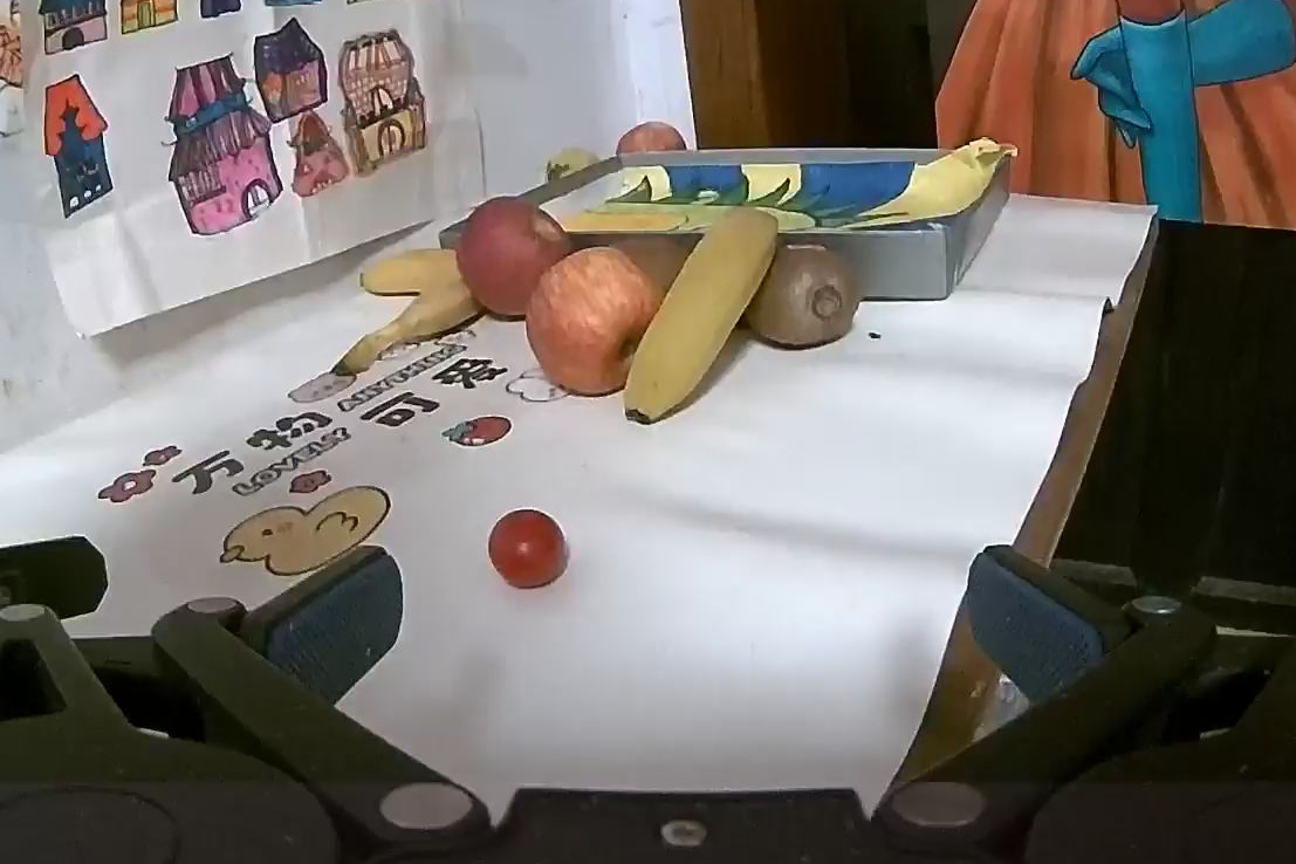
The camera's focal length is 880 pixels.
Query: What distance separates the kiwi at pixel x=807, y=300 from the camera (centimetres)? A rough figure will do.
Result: about 41 centimetres
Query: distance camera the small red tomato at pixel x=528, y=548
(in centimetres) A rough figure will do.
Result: about 27 centimetres
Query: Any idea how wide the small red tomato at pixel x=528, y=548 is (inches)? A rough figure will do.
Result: about 1 inch
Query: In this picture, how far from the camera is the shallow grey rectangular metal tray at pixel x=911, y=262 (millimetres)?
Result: about 444 millimetres
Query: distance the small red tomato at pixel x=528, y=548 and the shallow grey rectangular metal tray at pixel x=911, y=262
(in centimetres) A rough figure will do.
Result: about 27 centimetres
